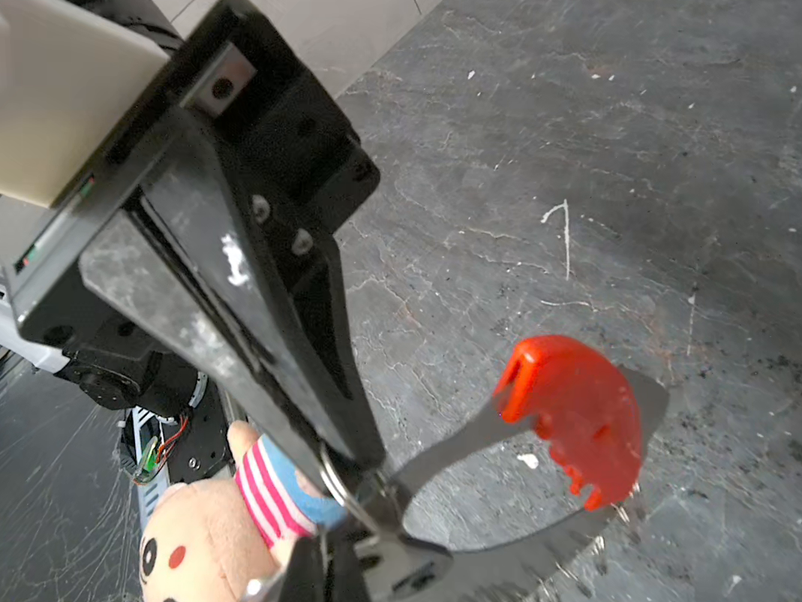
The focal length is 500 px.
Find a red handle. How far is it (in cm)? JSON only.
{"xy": [561, 383], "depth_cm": 13.0}
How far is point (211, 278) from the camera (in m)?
0.113
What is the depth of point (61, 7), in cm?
10.4
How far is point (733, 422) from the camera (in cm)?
28.2
